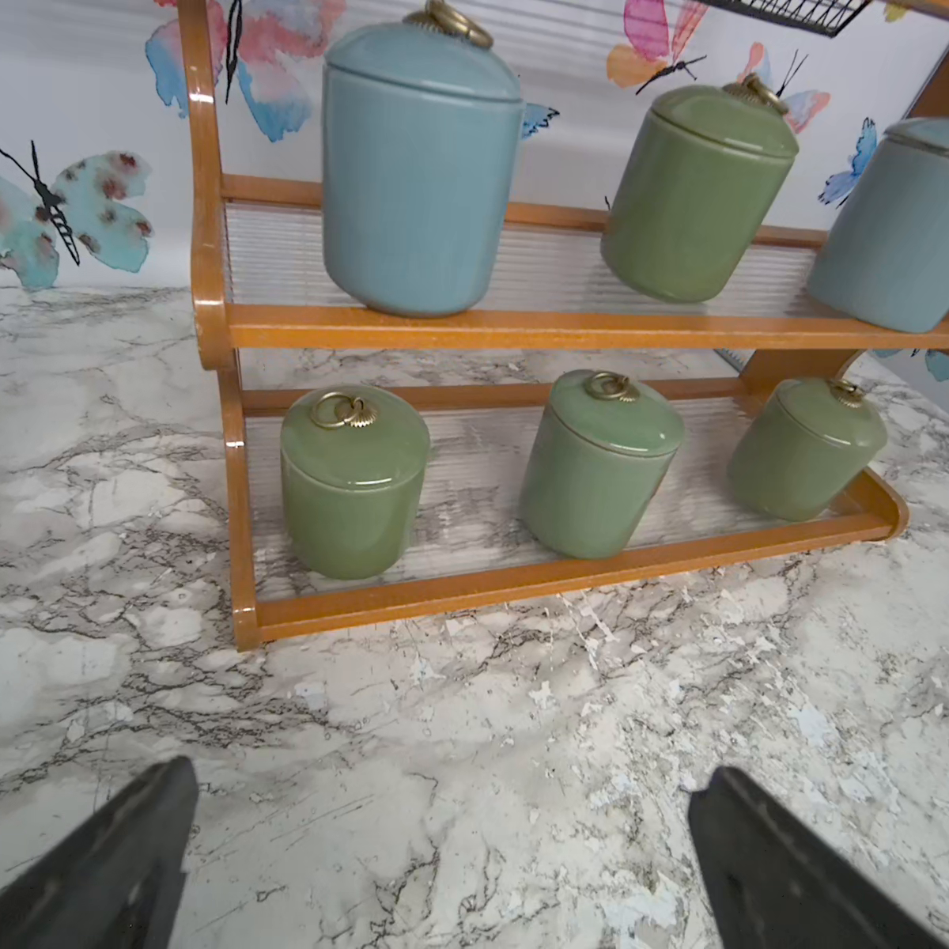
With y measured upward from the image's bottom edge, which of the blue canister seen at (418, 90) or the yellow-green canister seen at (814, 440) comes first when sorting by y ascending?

the yellow-green canister

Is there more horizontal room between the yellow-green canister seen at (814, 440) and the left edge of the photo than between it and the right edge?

yes

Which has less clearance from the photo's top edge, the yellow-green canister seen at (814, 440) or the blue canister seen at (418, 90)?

the blue canister

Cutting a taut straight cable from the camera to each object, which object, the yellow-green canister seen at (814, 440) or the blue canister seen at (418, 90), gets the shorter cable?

the blue canister

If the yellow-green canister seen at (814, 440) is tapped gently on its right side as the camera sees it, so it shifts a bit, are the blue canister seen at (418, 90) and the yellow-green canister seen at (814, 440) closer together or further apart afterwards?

closer together

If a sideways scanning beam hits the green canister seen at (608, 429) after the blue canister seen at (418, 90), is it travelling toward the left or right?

right

